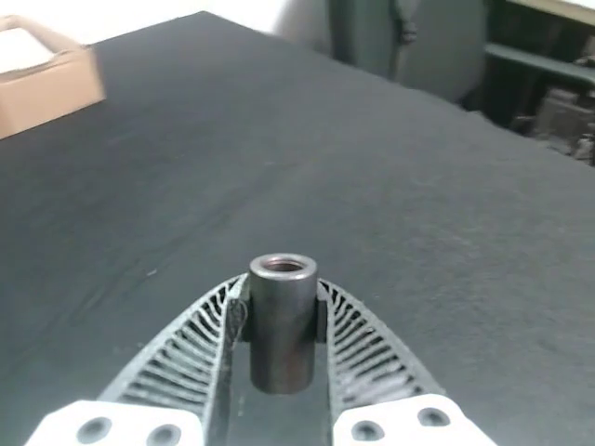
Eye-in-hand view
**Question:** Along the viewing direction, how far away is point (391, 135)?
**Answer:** roughly 38.6 cm

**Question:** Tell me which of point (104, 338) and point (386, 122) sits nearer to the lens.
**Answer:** point (104, 338)

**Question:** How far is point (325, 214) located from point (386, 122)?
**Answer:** roughly 14.4 cm

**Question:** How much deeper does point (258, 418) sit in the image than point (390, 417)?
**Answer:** roughly 12.8 cm

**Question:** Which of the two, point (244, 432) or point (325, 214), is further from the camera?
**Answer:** point (325, 214)

